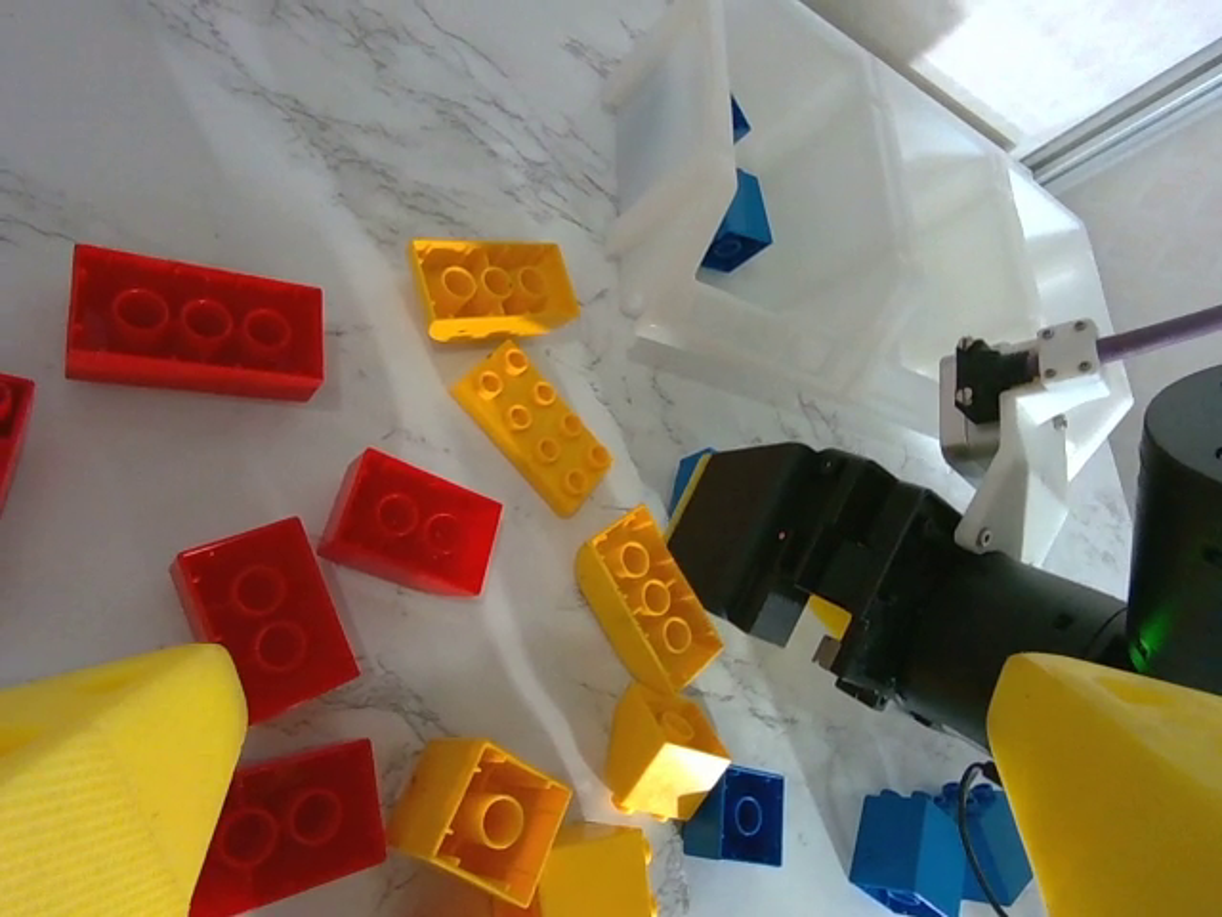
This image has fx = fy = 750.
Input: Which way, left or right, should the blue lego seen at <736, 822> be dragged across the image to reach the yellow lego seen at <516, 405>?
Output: left
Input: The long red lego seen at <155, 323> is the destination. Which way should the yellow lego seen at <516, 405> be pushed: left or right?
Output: left
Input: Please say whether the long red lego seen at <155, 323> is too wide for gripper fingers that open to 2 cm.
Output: yes
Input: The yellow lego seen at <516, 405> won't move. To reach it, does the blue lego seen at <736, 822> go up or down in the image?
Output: up
